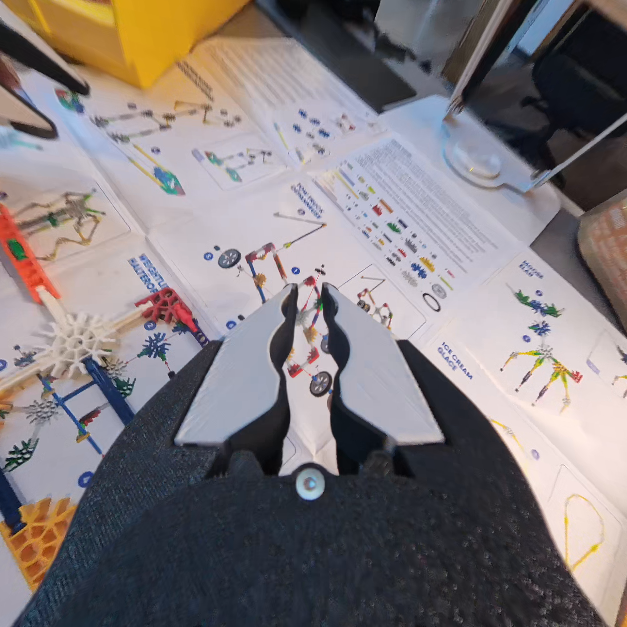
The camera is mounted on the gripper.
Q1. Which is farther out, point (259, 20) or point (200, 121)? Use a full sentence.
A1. Between point (200, 121) and point (259, 20), the one that lies farther from the camera is point (259, 20).

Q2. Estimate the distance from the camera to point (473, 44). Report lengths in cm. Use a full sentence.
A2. The distance between the camera and point (473, 44) comes out to 175.2 centimeters.

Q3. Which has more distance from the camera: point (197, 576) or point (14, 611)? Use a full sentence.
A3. Of point (14, 611) and point (197, 576), the one farther from the camera is point (14, 611).

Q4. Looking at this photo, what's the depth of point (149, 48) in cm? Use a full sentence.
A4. Point (149, 48) appears at a camera distance of 22.4 centimeters.

